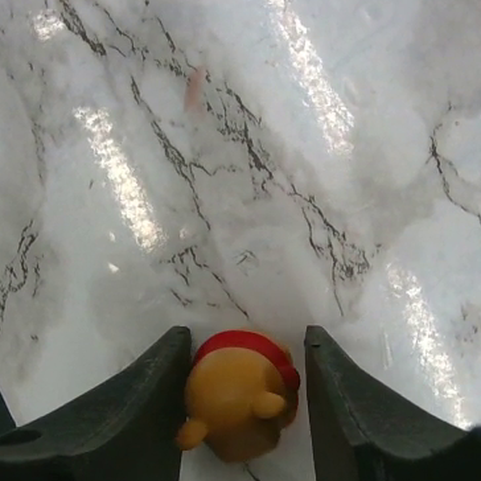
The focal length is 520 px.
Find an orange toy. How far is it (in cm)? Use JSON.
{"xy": [231, 408], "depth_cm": 11.1}
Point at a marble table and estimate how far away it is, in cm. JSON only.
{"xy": [476, 149], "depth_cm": 14.6}
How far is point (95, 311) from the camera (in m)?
0.154
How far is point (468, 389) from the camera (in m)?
0.152
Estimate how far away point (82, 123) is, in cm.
14.9
